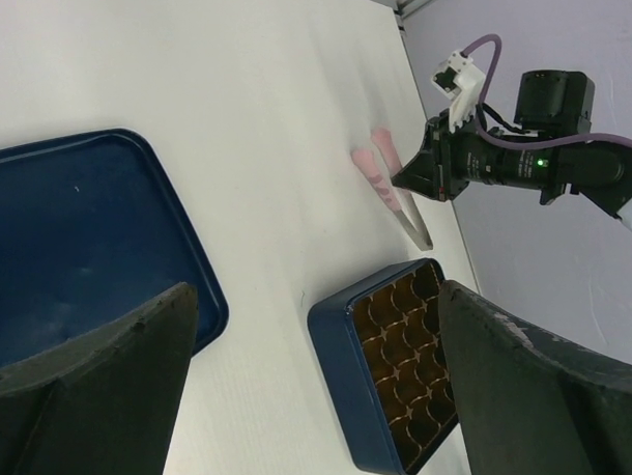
Q: Advance the TCP 20 cm along its approach direction: would it remain short of the tray located at <35, 235>?
A: no
Q: Give the lateral move that would center the gripper on the tray located at <35, 235>. (in cm) Answer in a sentence.
A: With respect to the gripper tips, the lateral displacement of the tray located at <35, 235> is 19.1 cm left.
